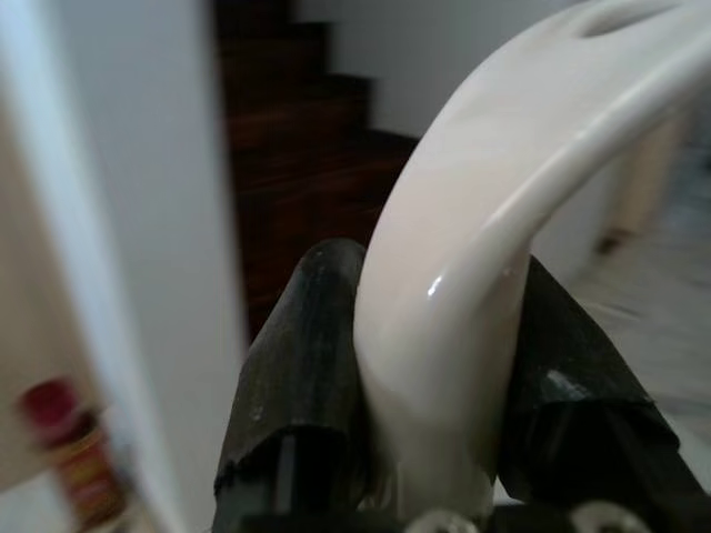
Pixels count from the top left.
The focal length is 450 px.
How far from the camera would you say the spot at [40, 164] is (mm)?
Approx. 766 millimetres.
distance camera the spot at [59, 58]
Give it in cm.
Approx. 41.8 centimetres.
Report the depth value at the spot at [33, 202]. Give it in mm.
Approx. 823 millimetres.
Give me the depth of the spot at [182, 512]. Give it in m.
Approx. 0.731 metres.
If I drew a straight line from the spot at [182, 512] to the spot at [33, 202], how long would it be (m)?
Approx. 0.610 metres.
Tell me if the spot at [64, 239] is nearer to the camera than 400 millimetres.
No.
